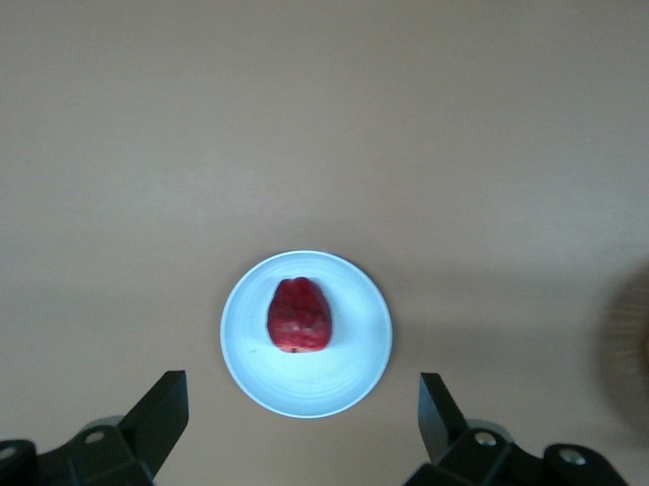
Q: Compute the depth of the apple at (300, 317) in camera coordinates.
A: 16.2 inches.
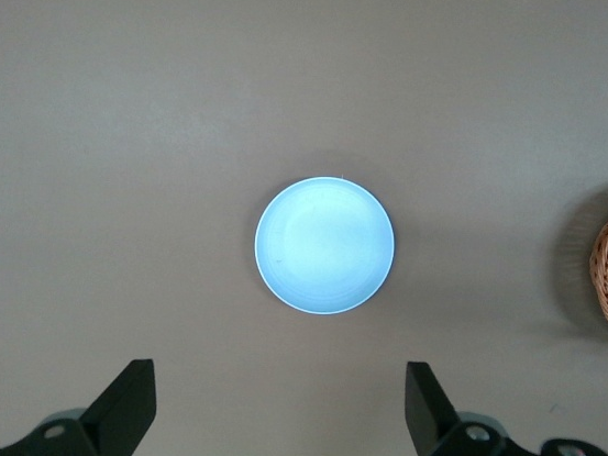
Q: Compute the depth of the blue plate at (325, 244) in camera coordinates.
A: 24.7 inches.
